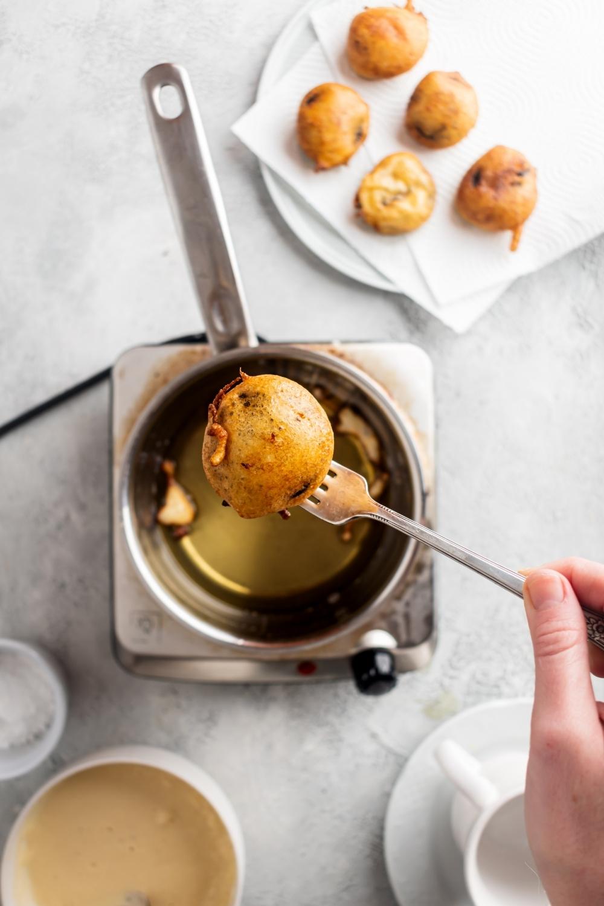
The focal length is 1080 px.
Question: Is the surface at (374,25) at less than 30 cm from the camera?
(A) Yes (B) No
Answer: B

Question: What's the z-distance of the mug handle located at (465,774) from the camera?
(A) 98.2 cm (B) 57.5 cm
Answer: B

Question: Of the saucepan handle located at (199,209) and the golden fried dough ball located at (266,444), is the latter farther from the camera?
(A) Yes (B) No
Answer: B

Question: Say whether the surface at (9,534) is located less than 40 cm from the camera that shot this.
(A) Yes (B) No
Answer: B

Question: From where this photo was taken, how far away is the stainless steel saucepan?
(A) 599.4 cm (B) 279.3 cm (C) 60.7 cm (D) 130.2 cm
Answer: C

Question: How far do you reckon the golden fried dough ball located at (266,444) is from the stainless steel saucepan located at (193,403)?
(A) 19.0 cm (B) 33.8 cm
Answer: A

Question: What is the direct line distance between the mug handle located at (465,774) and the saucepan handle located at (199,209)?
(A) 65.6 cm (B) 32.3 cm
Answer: B

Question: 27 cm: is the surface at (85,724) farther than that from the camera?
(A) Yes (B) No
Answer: A

